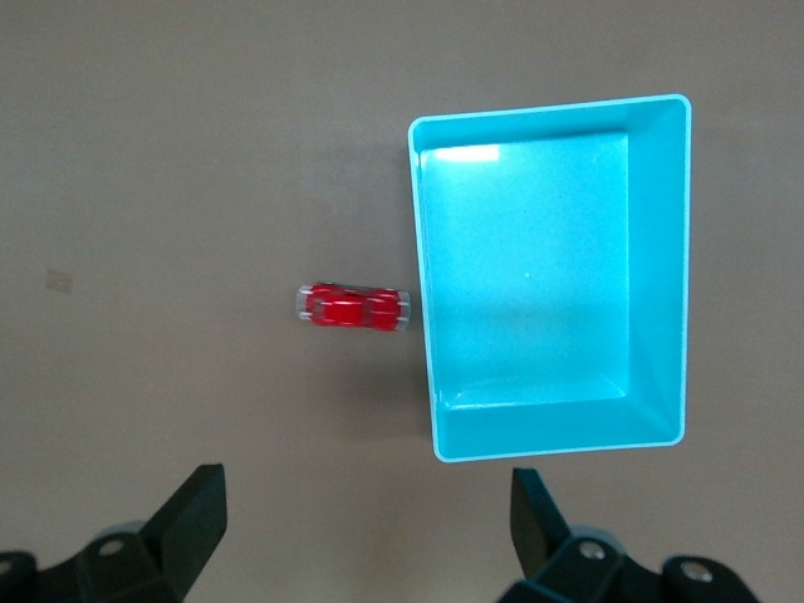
Vertical misalignment, gripper frame, to the toy near (328, 304): how much and which way, in mm? No need to be exact.
=> up by 21
Relative to the gripper, is the toy near (328, 304) on the left? Answer yes or no.
=> Yes.
Tool tip moves 250 millimeters along its heading. Still short of the toy near (328, 304) afterwards? Answer yes or no.
=> Yes.
